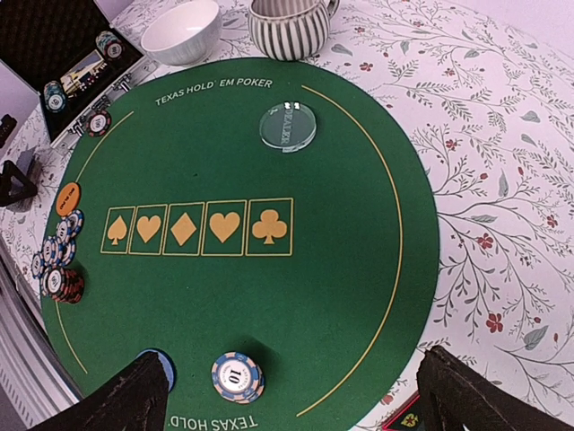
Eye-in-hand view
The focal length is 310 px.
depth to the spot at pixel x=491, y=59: 31.5cm
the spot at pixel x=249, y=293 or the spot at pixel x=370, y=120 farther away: the spot at pixel x=370, y=120
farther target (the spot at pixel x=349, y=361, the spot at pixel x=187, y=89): the spot at pixel x=187, y=89
